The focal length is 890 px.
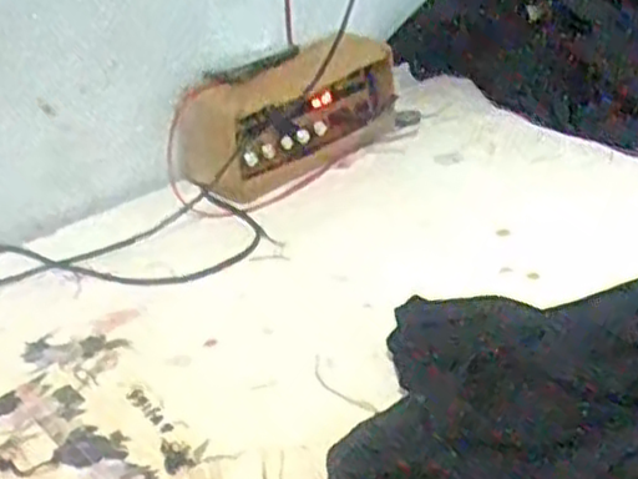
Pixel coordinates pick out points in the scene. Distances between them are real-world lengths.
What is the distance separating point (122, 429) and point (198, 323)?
95mm

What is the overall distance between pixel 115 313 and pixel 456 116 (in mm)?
356

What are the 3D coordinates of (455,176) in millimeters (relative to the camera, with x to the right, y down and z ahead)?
(107, -49, 694)

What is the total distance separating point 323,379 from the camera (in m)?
0.501

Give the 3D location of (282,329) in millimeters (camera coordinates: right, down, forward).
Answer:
(-22, 54, 535)

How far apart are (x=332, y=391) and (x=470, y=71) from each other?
1.527ft

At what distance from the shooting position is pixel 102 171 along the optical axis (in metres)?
0.734

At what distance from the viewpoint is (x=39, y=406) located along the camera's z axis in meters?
0.512

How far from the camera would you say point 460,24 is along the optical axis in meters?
0.841

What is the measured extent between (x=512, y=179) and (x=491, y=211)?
57 mm

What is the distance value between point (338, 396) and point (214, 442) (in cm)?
7.3

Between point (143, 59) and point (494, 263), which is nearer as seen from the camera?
point (494, 263)

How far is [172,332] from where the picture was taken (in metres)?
0.564

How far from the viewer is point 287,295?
563mm

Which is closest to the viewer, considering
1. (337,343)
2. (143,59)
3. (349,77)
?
(337,343)

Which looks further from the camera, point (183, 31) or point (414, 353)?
point (183, 31)

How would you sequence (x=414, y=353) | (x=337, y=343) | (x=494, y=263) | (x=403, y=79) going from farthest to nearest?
1. (x=403, y=79)
2. (x=494, y=263)
3. (x=337, y=343)
4. (x=414, y=353)

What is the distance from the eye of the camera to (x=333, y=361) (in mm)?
512

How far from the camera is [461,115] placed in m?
0.781

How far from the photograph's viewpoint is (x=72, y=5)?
58.6 cm

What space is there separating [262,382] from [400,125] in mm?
339

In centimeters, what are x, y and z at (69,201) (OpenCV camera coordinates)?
(-20.4, -3.1, 72.7)

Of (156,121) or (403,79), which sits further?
(403,79)
